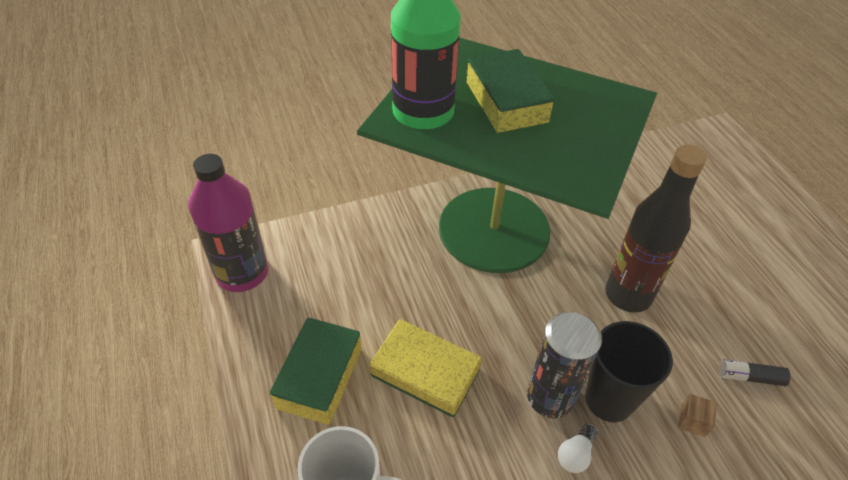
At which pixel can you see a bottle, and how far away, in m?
[655, 234], 0.689 m

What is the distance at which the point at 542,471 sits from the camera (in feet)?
2.175

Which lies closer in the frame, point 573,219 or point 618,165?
point 618,165

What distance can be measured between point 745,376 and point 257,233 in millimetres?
578

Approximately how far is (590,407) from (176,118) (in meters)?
1.731

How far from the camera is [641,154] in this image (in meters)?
0.980

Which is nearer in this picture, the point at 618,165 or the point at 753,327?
the point at 618,165

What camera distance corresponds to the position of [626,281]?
759 millimetres

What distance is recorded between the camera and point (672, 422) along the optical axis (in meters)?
0.701

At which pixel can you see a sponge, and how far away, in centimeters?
[316,370], 69.0 centimeters

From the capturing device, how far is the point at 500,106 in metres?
0.670

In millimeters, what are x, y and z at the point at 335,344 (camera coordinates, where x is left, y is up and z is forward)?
(97, -115, 711)

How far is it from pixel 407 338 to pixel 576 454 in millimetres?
216

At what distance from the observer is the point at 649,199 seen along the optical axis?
27.19 inches

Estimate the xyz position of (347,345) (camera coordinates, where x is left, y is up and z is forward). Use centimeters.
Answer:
(8.4, -11.6, 71.0)

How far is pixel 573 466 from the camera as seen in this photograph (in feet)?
2.108

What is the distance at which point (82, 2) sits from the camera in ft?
8.070

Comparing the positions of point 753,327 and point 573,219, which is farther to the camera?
point 573,219

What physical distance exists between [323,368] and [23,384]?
1.091 metres
